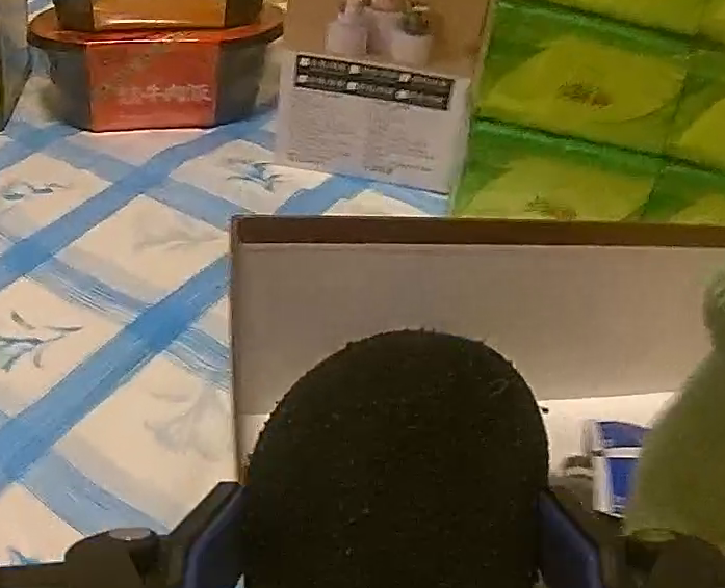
Input: What distance separates the spot at pixel column 539, row 557 from the camera? No need to be exact.
Output: 137 mm
Input: Tell me the distance from the viewpoint to the spot at pixel column 598, row 457. No need to be exact.
Output: 350 mm
Input: I need to know if the spot at pixel column 512, row 539 is closer than 300 mm to the camera. Write 1 for yes and 0 for no.
Output: 1
Input: Give me the range from the camera to the spot at pixel column 398, row 198. No need to be exact.
Output: 550 mm
